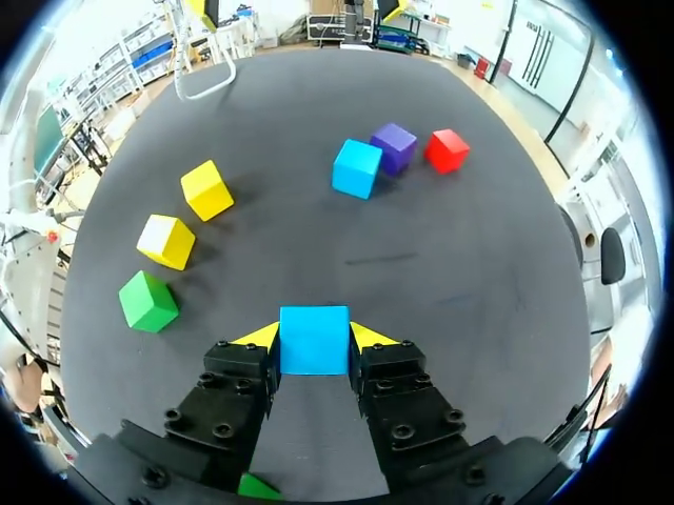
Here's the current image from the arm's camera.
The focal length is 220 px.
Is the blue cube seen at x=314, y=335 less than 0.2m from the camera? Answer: yep
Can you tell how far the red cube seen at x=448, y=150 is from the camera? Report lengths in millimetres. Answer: about 164mm
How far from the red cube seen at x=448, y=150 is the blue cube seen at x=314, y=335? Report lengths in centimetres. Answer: about 18.5cm
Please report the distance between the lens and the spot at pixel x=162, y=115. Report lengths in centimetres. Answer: about 25.3cm
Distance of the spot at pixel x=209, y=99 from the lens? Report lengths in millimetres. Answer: about 256mm
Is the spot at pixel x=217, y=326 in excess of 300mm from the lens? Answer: nope
